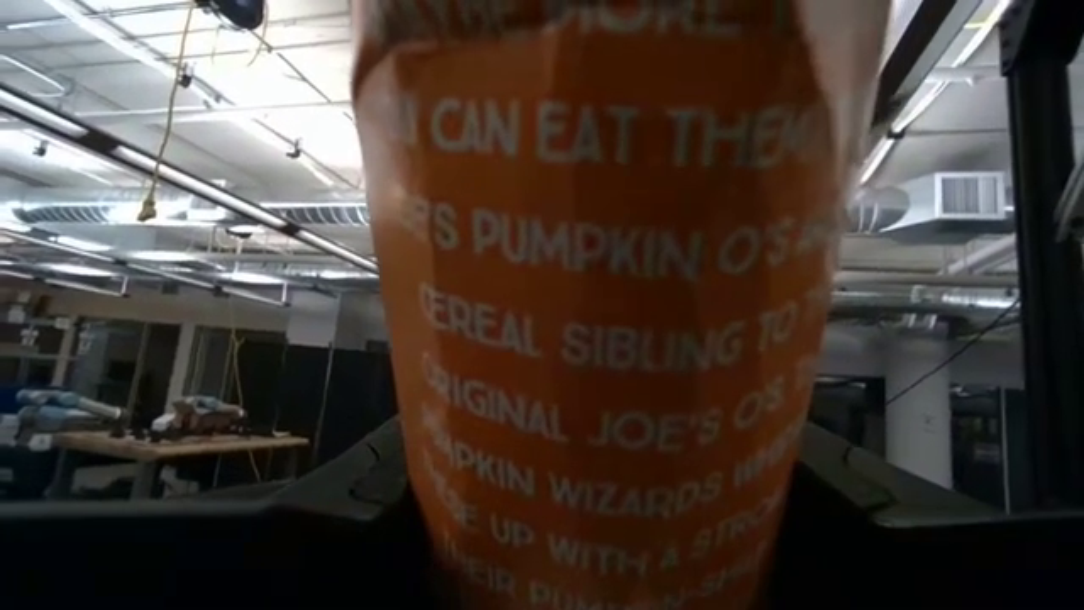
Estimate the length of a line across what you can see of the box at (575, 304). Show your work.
True size: about 4.8 cm
Edge pixels: (383, 304), (829, 304)
Apparent size = 829 - 383 = 446 px
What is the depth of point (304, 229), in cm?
443.3
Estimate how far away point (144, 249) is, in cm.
452.8
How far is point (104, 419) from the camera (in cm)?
339.1
